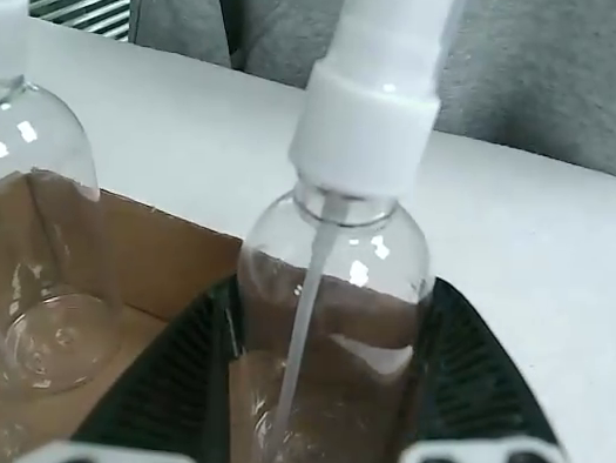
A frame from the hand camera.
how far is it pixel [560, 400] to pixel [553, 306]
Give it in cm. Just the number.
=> 4.3
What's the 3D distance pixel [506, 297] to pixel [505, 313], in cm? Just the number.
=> 0.8
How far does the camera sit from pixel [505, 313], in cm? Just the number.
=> 20.5
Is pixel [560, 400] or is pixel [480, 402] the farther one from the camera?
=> pixel [560, 400]
